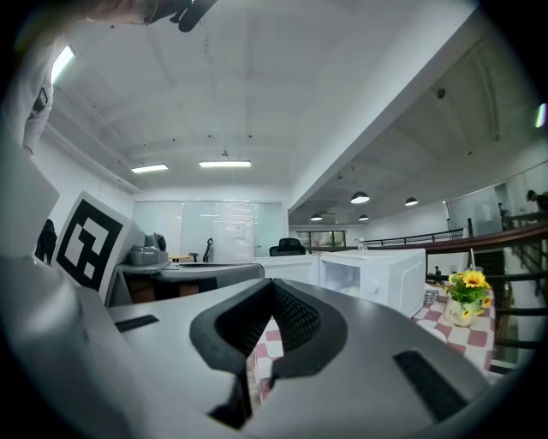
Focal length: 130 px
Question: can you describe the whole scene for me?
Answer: it's a wide fisheye view of a bright, white-walled indoor space, with a grey and black gripper in the foreground. a white microwave and some yellow flowers sit on the right, near a railing. there's a black and white square marker on the left, and office chairs and a glassy partition further back.

Question: How far away does the spot at pixel (169, 133) sit from the point where this was shot? I need it in m. Answer in a sentence.
Answer: Looking through the camera, the spot at pixel (169, 133) is about 2.42 meters away.

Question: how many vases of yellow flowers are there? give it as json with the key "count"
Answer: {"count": 1}

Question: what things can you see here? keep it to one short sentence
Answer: there's a gripper, a white microwave, a checkered tablecloth, yellow flowers, a black and white marker, office chairs and ceiling lights.

Question: If you measured from the camera, how much farther would the spot at pixel (269, 206) be than the spot at pixel (236, 120)? I need it in m. Answer in a sentence.
Answer: Compared with the spot at pixel (236, 120), the spot at pixel (269, 206) is farther from the lens by 1.47 meters.

Question: Determine whether the microwave at (373, 275) or the spot at pixel (314, 240) is closer to the camera. Answer in a sentence.
Answer: When the microwave at (373, 275) and the spot at pixel (314, 240) are compared by distance to the camera, the closer is the microwave at (373, 275).

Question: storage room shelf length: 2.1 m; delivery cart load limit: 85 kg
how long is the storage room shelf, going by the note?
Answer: 2.1 m

Question: Do you think the spot at pixel (156, 211) or the spot at pixel (292, 231) is closer to the camera? Answer in a sentence.
Answer: In the comparison between the spot at pixel (156, 211) and the spot at pixel (292, 231), the closer to the camera is the spot at pixel (156, 211).

